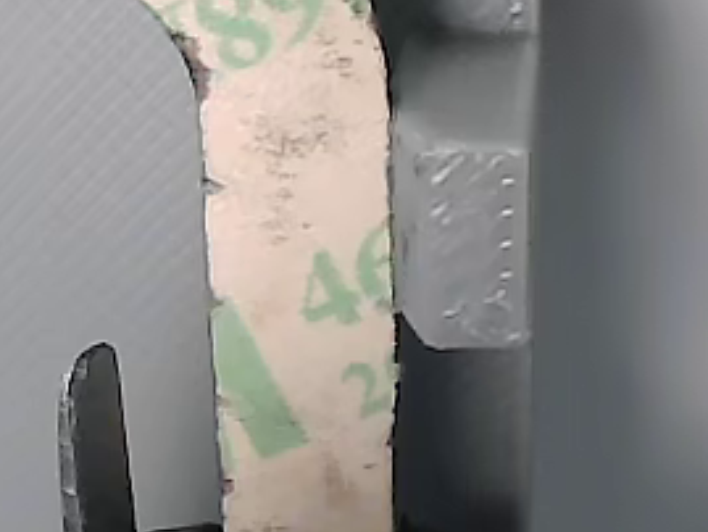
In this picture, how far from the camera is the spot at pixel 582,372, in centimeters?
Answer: approx. 18.4 centimeters
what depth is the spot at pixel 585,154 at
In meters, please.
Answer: approx. 0.174 meters
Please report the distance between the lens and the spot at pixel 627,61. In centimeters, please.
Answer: approx. 17.0 centimeters
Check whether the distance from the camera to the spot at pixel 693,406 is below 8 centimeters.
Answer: no
